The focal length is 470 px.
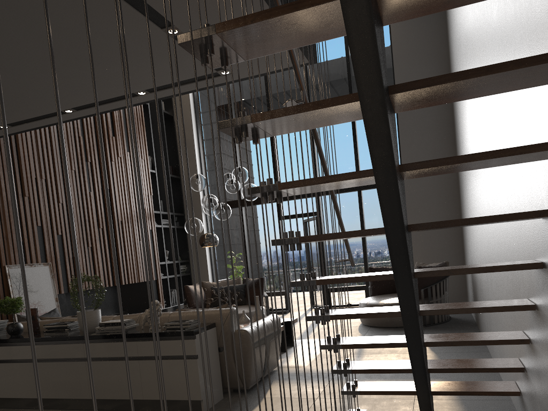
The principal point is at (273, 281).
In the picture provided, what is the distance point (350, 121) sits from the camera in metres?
1.82

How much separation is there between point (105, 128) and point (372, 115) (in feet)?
24.0

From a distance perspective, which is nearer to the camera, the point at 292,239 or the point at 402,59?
the point at 292,239

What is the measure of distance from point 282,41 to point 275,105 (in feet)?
28.6

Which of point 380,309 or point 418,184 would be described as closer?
point 380,309

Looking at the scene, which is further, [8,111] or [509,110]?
[8,111]

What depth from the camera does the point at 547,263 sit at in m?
2.02

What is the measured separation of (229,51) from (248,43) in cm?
8

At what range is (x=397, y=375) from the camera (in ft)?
14.6

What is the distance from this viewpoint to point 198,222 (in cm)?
601

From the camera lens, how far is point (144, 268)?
8.56 m

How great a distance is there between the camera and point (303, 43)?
1.60 meters

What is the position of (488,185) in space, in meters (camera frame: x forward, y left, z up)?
(3.94, -1.80, 0.81)

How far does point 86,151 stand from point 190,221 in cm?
264

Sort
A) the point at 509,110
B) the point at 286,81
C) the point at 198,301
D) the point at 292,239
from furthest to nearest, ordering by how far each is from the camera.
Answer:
the point at 286,81 → the point at 198,301 → the point at 509,110 → the point at 292,239

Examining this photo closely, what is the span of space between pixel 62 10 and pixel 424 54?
25.2 feet

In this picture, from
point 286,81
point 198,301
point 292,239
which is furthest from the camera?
point 286,81

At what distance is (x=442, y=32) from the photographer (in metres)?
8.40

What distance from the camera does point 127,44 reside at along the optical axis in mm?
2910

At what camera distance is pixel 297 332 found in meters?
7.45

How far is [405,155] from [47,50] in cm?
711

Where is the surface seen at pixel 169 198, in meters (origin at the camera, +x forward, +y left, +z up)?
(9.96, 2.22, 1.76)

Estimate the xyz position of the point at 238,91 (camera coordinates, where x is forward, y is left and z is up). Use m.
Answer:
(10.04, 0.76, 4.07)
